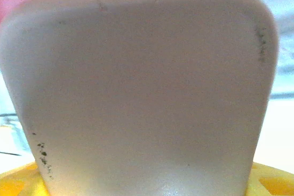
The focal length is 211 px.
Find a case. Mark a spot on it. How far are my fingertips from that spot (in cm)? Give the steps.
Where the fingertips would meet: at (141, 168), depth ≈ 9.3 cm
Case: at (137, 94), depth ≈ 5.3 cm
Forward = object depth - fingertip depth = 5.3 - 9.3 = -4.0 cm
Right of the fingertips ≈ -0.2 cm
Down from the fingertips ≈ -3.4 cm
Straight-line distance = √(forward² + right² + down²) = √((-4.0)² + (-0.2)² + (-3.4)²) = 5.3 cm
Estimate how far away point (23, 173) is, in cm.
7.6
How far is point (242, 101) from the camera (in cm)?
5.3
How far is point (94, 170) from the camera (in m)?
0.063
